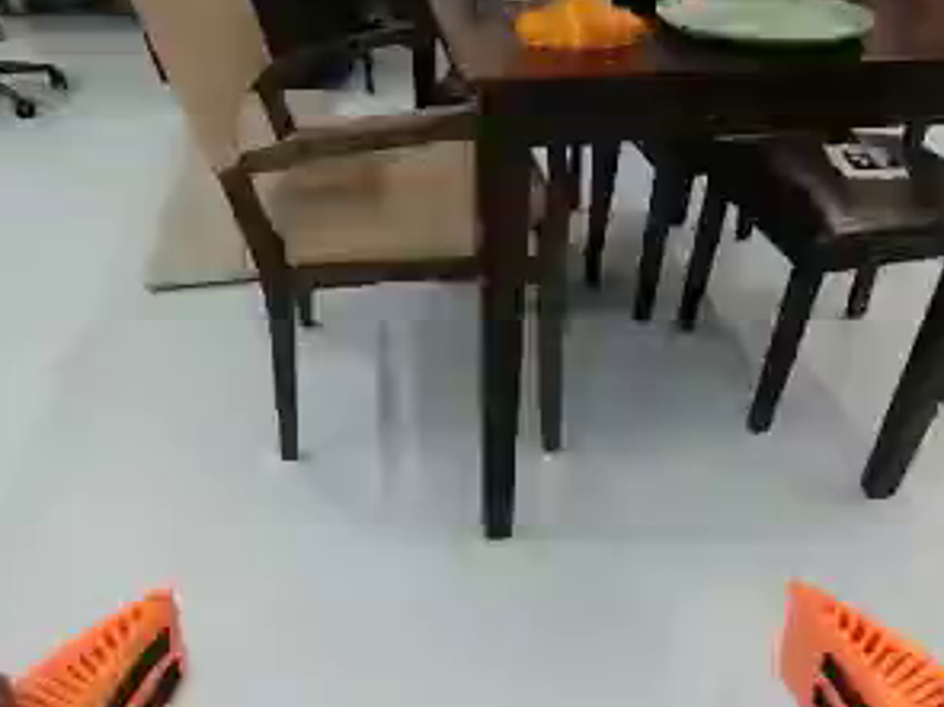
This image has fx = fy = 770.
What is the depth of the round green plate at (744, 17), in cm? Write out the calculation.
Real size ≈ 25.0 cm
Opposite edges: (660, 17), (872, 17)
Size in pixels = 872 - 660 = 212 px
Distance = focal length · real size / size in pixels = 770 · 25.0 / 212 = 90.8 cm
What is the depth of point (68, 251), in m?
2.01
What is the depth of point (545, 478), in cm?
136.4
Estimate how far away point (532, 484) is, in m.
1.35
